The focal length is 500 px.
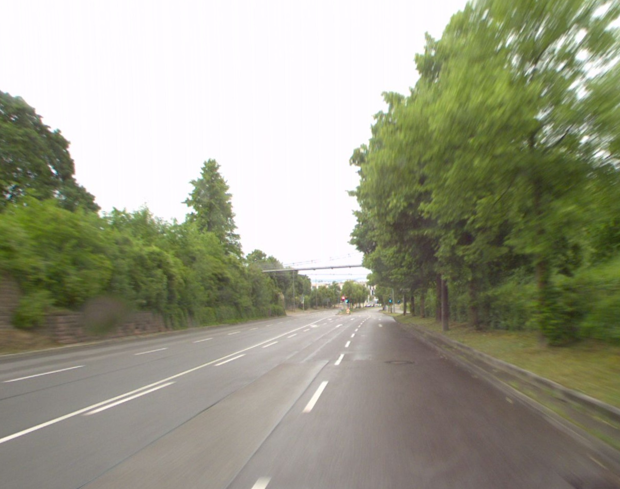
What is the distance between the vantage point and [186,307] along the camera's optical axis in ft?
113

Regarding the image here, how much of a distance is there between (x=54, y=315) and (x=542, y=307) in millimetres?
17791

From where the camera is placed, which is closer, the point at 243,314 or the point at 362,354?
the point at 362,354

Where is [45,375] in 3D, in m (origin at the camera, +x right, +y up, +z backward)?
(-6.02, -3.05, -12.30)

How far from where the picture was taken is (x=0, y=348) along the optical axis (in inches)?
672

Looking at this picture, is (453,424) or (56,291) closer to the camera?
(453,424)

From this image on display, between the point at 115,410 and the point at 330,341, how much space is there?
1495cm

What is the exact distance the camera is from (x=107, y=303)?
25558 millimetres

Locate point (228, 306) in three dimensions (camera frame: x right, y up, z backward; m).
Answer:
(-6.95, -5.56, -45.82)

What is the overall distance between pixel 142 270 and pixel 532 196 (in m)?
23.8

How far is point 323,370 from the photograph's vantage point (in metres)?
11.8

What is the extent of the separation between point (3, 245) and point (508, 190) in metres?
17.2

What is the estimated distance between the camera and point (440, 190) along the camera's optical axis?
12.5m

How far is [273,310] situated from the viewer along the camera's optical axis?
68474mm

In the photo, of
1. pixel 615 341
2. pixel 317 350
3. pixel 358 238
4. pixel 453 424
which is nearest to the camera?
pixel 453 424

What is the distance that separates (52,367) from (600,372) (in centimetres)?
1322

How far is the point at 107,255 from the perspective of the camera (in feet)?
84.0

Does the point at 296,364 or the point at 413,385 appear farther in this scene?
the point at 296,364

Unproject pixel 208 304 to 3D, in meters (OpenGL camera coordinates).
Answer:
(-7.73, -4.77, -40.90)

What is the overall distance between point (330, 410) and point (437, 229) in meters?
11.4

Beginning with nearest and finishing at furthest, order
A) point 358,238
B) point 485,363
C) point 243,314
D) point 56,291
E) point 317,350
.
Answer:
point 485,363 < point 317,350 < point 56,291 < point 358,238 < point 243,314

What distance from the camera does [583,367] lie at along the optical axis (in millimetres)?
7604

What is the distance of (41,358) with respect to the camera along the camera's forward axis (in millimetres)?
16718
